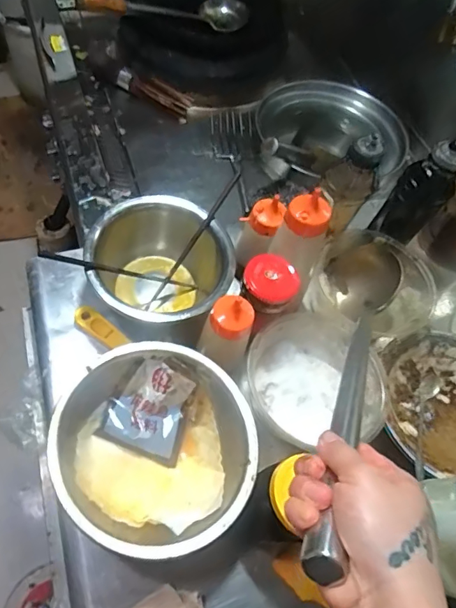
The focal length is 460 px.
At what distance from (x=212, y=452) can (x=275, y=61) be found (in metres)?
0.893

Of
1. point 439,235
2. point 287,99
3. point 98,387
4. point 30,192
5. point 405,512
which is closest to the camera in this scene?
point 405,512

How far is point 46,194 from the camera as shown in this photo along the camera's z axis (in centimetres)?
176.9

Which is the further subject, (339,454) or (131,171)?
(131,171)

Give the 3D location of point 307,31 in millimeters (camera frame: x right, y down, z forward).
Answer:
(207, -747, 1252)

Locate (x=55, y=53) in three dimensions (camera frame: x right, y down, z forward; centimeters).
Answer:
(-39.9, -57.7, 96.8)

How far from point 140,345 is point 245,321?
0.128m

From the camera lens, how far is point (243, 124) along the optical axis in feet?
3.310

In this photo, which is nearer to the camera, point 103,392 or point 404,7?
point 103,392

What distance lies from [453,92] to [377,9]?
26.6cm

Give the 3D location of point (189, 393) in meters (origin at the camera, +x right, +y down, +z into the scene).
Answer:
(-0.052, 0.107, 0.562)

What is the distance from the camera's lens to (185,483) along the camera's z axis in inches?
21.04

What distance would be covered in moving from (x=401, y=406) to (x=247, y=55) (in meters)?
0.791

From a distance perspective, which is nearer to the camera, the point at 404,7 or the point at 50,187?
the point at 404,7

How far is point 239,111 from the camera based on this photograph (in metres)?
1.026

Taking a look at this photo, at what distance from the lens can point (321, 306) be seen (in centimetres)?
65.5

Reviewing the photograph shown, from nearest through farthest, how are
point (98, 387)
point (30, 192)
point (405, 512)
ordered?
point (405, 512) → point (98, 387) → point (30, 192)

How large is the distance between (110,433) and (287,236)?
32.8 centimetres

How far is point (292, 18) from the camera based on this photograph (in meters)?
1.297

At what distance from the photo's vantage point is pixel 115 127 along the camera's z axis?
0.932 meters

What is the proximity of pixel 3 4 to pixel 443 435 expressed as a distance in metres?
1.984

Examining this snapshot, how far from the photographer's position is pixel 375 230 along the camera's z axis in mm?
699

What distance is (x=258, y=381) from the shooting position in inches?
23.75
